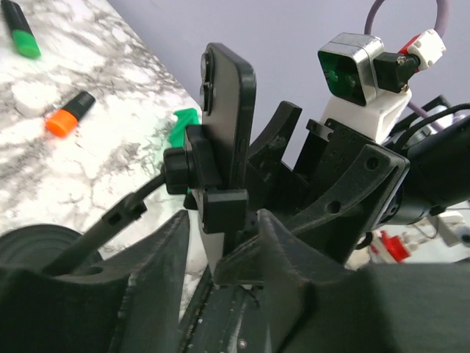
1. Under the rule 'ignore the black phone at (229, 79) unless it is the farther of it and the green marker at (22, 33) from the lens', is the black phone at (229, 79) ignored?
yes
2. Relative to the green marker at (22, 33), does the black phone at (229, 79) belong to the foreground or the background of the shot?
the foreground
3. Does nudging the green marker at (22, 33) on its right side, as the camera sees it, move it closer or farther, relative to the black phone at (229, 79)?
farther
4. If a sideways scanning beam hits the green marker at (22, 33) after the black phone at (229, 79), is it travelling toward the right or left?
left
